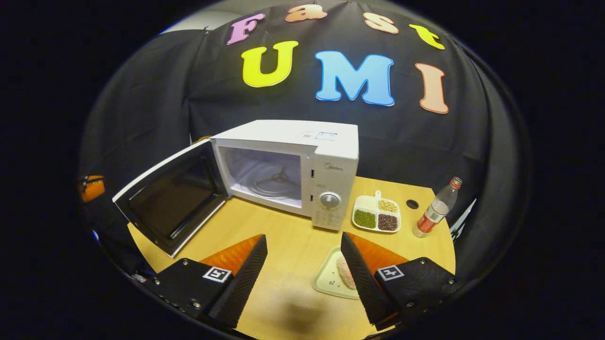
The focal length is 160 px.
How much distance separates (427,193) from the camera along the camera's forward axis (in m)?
0.509

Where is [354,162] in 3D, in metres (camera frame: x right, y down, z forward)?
(0.092, -0.022, 0.260)

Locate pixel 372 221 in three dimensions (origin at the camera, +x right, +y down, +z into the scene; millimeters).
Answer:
(214, 168, 412)

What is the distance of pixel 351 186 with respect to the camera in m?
0.287

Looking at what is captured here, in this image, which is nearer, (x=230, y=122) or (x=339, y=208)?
(x=339, y=208)

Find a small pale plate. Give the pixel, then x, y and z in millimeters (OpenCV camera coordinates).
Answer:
(329, 281), at (59, 278, 256)

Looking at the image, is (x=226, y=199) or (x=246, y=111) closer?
(x=226, y=199)

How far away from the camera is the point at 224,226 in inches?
15.10

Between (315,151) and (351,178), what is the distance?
0.290 ft

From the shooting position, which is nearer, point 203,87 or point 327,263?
point 327,263

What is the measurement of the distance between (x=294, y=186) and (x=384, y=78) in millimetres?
642

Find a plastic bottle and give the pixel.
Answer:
(435, 210)

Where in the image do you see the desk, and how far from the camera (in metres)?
(292, 254), 0.325 metres

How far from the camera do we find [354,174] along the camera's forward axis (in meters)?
0.272

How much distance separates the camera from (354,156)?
261 millimetres

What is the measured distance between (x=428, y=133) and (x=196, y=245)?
3.346ft

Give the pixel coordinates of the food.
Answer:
(347, 273)

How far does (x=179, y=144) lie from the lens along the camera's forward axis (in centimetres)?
67.2

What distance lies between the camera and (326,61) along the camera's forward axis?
1.584 ft

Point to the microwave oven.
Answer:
(288, 170)

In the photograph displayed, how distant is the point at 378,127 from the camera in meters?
0.583

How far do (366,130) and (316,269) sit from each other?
62.6 centimetres
